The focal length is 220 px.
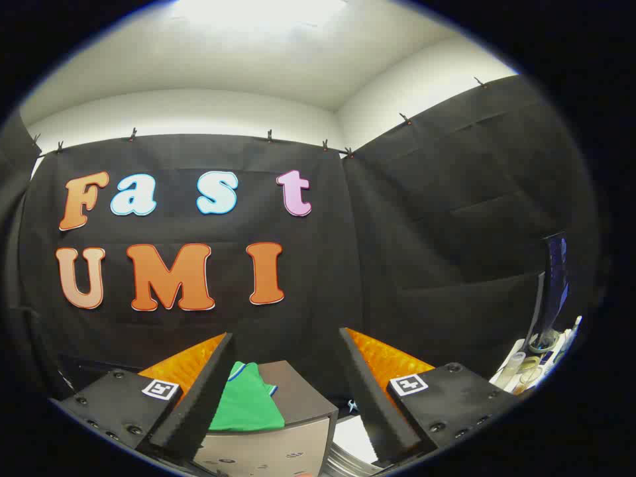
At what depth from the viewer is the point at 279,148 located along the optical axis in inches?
53.71

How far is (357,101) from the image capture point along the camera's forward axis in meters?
2.545

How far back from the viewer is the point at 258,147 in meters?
1.283

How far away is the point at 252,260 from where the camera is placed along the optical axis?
3.274 feet

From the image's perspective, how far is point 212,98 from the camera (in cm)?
204.6

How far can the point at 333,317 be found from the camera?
116.2 cm

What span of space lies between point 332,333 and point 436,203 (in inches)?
38.58

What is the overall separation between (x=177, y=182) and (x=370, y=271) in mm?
1232

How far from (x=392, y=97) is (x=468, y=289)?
2.513 meters

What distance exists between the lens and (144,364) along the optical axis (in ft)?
1.868

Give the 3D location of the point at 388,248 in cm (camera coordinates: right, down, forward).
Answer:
(40.2, 5.9, 118.9)

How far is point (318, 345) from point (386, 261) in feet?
2.171

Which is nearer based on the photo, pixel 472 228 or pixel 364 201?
pixel 472 228

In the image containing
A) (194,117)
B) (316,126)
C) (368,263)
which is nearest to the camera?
(368,263)

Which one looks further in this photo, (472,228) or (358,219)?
(358,219)

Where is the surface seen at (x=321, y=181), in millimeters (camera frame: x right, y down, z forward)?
(33, -437, 1422)

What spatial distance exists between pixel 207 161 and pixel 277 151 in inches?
19.30

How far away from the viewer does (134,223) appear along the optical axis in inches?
29.00

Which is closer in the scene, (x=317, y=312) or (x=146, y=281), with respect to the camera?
(x=146, y=281)

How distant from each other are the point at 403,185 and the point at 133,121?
2.825 metres

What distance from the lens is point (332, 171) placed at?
149.8cm

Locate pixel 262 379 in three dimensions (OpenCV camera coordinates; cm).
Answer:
(-13.5, 43.9, 45.4)

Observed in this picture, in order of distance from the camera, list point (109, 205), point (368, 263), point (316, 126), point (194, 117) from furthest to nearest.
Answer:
point (316, 126) → point (194, 117) → point (368, 263) → point (109, 205)
